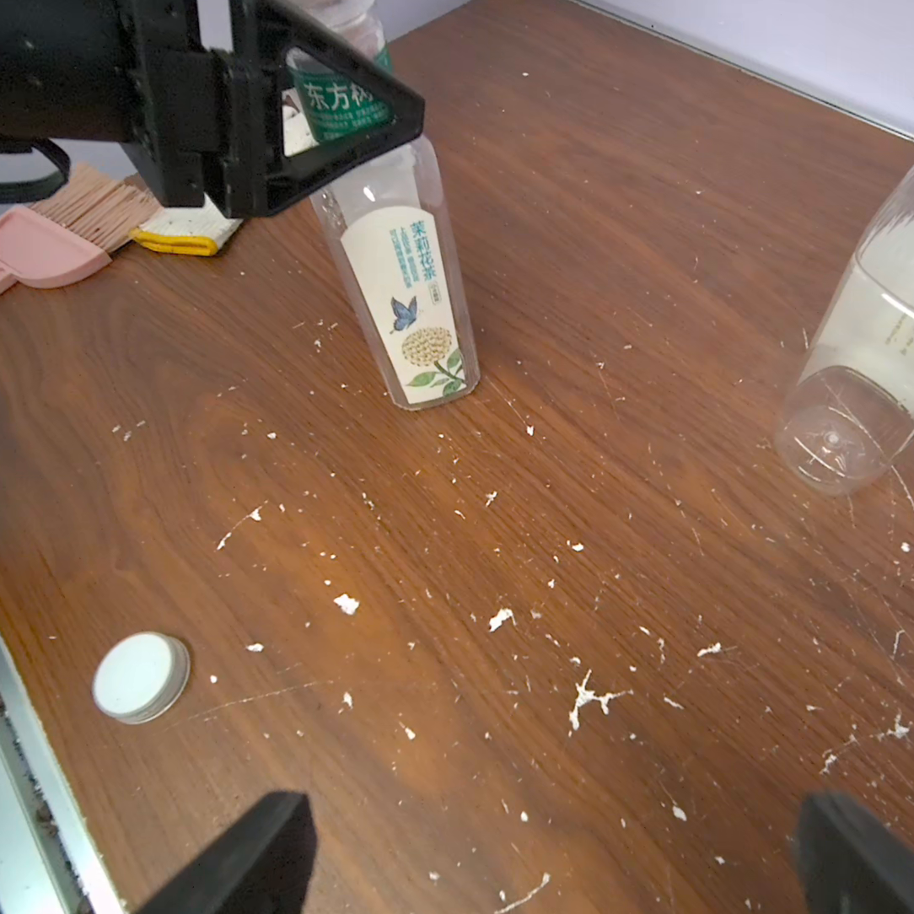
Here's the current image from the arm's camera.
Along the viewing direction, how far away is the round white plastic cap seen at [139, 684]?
Maybe 28.4 centimetres.
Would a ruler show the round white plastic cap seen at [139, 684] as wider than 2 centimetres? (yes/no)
yes
